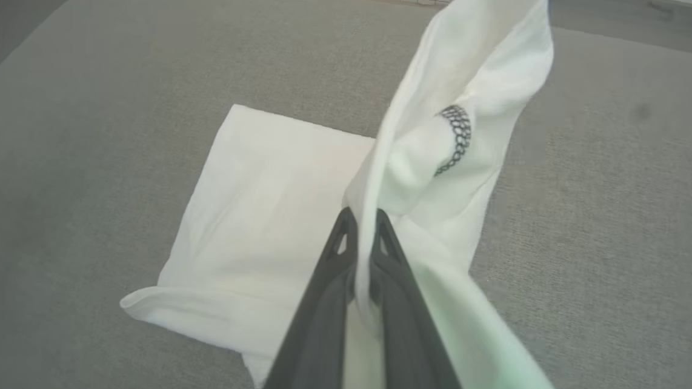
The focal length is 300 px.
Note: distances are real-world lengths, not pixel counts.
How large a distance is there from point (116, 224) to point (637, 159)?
0.448 meters

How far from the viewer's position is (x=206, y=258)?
23.5 cm

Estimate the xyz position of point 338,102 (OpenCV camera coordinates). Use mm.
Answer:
(-7, -88, 284)

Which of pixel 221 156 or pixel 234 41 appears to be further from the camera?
pixel 234 41

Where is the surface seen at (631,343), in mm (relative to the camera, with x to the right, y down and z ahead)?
(189, 99, 187)

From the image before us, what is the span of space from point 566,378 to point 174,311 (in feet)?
0.881

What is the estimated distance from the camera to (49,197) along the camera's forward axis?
0.279 meters

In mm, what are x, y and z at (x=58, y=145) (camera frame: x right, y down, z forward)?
(-299, -51, 304)

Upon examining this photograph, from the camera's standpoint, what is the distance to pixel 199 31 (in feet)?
1.176

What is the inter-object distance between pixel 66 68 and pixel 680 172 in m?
0.655

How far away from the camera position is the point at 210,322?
0.213 metres

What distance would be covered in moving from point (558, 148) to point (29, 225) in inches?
18.95

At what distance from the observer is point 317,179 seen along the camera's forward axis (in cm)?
25.1

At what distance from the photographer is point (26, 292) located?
249 mm

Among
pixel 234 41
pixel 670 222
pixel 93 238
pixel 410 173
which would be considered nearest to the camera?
pixel 410 173

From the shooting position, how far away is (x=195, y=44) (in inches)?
13.65

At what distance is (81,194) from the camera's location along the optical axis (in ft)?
0.902

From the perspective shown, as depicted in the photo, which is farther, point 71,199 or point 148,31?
point 148,31

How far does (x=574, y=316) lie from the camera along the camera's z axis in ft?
0.643

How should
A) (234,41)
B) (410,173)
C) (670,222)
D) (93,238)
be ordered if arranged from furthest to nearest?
1. (234,41)
2. (93,238)
3. (670,222)
4. (410,173)

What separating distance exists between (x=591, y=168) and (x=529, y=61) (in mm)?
164

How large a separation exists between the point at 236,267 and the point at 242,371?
72 millimetres

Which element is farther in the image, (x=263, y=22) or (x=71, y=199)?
(x=263, y=22)
